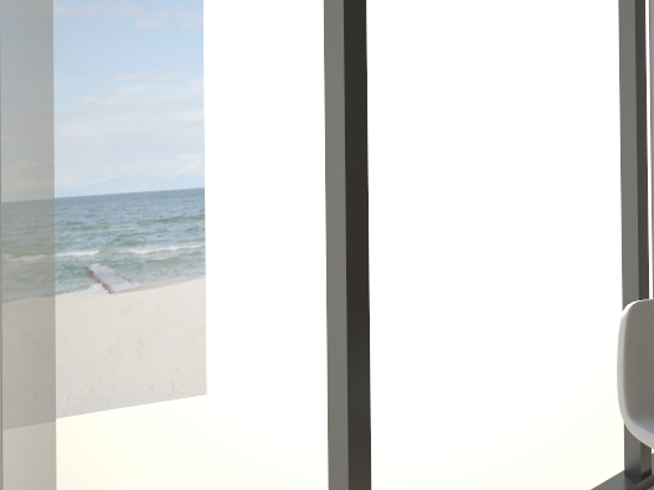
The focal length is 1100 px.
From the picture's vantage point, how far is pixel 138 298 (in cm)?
1348

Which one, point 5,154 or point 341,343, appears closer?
point 5,154

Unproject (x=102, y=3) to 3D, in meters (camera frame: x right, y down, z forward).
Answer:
(-2.65, -2.85, 12.86)

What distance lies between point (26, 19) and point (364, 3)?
0.91 m

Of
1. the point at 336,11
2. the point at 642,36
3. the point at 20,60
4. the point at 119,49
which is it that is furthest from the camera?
the point at 119,49

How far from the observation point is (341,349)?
7.61 ft

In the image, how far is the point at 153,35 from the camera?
43.3ft

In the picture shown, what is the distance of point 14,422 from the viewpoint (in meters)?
1.61

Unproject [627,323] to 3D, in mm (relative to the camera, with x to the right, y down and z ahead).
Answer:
(744, 192, 2734)

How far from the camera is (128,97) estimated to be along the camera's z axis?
1315 cm

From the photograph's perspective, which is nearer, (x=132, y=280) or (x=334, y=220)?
(x=334, y=220)

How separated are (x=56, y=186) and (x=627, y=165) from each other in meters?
10.3

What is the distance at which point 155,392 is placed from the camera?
13.7m

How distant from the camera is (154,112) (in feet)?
43.7

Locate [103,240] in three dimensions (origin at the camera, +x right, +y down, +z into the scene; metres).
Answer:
(-2.62, -0.08, 13.19)

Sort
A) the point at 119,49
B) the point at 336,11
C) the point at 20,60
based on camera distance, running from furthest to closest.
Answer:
the point at 119,49
the point at 336,11
the point at 20,60

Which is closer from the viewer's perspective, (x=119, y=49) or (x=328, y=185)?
(x=328, y=185)

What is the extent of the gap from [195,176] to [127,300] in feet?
5.53

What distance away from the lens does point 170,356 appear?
13761 millimetres

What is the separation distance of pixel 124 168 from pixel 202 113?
1.19 meters

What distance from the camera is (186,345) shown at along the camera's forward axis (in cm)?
1385

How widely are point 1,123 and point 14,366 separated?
342 millimetres

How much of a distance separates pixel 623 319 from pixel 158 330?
11282mm
